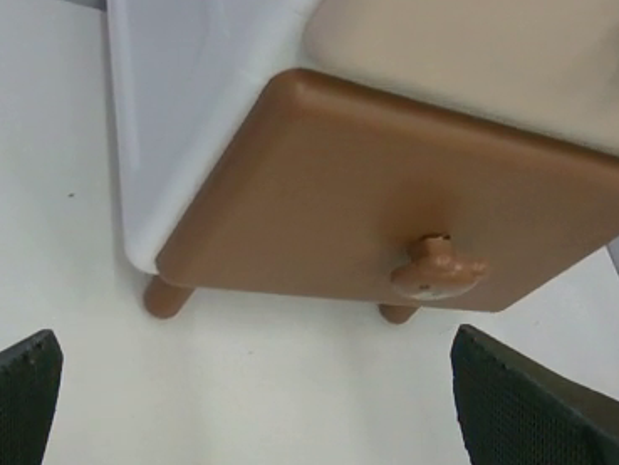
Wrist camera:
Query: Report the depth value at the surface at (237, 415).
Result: Around 499 mm.
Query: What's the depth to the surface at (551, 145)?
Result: Approximately 377 mm.
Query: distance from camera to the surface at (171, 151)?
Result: Its depth is about 370 mm.
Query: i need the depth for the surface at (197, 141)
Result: Looks like 343 mm.
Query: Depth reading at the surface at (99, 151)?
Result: It's about 559 mm away.
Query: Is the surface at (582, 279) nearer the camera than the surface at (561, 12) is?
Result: No.
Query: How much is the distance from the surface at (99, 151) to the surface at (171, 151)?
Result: roughly 217 mm
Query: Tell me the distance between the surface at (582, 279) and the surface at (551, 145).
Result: ~522 mm
